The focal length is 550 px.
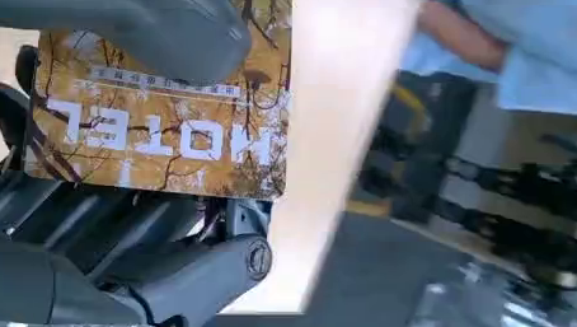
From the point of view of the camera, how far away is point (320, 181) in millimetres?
542

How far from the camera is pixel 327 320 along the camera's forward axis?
247.8 centimetres

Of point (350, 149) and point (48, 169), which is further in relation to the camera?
point (350, 149)

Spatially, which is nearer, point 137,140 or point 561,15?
point 137,140

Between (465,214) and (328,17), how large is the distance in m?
1.893

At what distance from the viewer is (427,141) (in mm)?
2323

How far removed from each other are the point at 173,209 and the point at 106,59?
0.038 m

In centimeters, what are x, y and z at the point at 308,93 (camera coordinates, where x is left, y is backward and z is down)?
(-1.5, -48.2, -6.1)

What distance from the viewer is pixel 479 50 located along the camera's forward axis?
92.6 cm

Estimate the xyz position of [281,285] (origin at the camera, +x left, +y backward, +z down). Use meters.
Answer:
(0.009, -0.544, 0.118)

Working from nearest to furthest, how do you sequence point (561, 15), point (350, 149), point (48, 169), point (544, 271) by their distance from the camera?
point (48, 169) < point (350, 149) < point (561, 15) < point (544, 271)

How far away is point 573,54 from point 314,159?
0.538 meters

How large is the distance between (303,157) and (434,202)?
1902mm

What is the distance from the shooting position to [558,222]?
2.030 m

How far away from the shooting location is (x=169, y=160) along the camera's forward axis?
117mm

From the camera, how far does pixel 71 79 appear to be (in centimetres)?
10.9

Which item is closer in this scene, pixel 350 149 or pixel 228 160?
pixel 228 160

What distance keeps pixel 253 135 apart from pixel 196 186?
0.057ft

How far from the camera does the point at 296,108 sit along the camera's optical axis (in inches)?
18.78

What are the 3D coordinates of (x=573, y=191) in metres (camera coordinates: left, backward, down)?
(-0.971, -2.014, 0.092)

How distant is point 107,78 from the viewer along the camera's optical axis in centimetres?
11.2

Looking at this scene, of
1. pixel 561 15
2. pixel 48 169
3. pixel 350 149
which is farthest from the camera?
pixel 561 15

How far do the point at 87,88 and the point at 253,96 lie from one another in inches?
1.45
